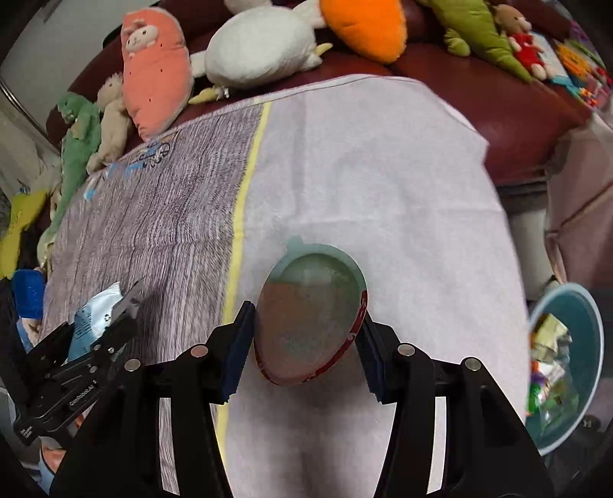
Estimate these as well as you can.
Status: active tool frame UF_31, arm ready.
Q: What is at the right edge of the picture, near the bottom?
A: A teal bin with wrappers inside
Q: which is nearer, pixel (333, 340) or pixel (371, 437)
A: pixel (333, 340)
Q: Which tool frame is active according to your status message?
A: The active tool frame is UF_31.
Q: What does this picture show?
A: My black gripper is holding a round, lid-like object with a pale green rim above a cloth-covered surface, with plush toys on a dark red sofa behind it.
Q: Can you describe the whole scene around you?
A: I'm looking down at a surface covered with a pale cloth that has a grey streaked section and a yellow stripe, and my two black fingers are around a rounded object. Behind it, a dark red sofa is lined with soft toys in orange, white, green and other colours. Another black gripper holds a shiny packet on the left, and a teal bin with wrappers in it stands on the right.
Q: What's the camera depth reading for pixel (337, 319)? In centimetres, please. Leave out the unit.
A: 9.2
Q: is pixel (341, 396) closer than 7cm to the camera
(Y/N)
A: N.
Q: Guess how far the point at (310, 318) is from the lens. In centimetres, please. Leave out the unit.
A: 9.8
